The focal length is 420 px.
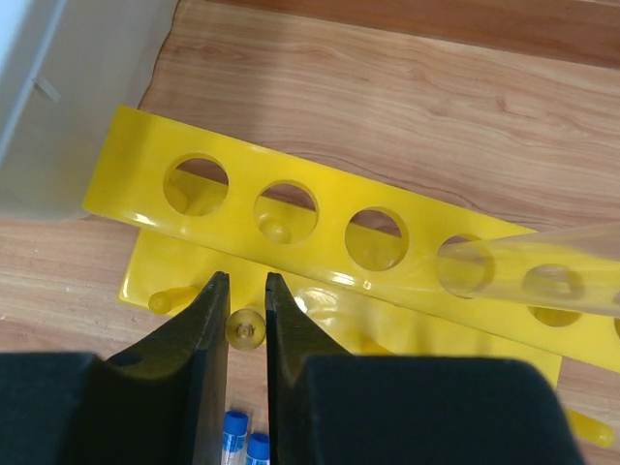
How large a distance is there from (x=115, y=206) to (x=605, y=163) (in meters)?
0.272

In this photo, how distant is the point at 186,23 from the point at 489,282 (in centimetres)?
21.3

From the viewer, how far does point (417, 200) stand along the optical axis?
0.490 ft

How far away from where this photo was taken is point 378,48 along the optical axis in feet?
0.820

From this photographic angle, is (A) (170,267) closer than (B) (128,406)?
No

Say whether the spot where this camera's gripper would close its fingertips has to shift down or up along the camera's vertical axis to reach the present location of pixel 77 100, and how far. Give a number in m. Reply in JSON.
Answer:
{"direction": "up", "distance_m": 0.060}

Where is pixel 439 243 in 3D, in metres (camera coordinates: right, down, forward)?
(0.044, 0.004, 0.148)

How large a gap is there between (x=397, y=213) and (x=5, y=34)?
121mm

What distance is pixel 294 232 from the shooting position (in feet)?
0.650

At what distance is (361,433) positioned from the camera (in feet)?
0.102

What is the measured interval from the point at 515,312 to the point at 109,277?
18.9 centimetres

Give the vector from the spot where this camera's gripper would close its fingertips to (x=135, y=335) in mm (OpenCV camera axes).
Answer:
(-72, 36, 66)

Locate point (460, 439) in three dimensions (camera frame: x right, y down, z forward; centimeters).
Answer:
(1.1, 1.5, 3.2)

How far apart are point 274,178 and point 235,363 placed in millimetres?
121

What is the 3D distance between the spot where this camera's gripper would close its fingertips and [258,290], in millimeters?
63

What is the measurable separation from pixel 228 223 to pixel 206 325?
51 millimetres

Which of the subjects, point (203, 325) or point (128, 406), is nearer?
point (128, 406)

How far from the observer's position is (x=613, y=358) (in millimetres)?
151

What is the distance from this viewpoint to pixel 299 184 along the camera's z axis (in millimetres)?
145

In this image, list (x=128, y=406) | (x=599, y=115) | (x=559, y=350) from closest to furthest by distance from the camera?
(x=128, y=406)
(x=559, y=350)
(x=599, y=115)

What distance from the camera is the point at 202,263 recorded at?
0.208 m

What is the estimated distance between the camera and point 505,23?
9.30 inches

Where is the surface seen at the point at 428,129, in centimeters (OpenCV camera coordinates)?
(6.8, -6.0, 24.9)

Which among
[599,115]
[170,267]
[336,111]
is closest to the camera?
[170,267]

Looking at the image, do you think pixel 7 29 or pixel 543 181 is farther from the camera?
pixel 543 181

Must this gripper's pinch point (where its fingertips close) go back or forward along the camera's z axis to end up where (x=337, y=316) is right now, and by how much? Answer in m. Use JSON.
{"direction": "forward", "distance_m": 0.067}

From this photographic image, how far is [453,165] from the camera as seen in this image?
249 millimetres
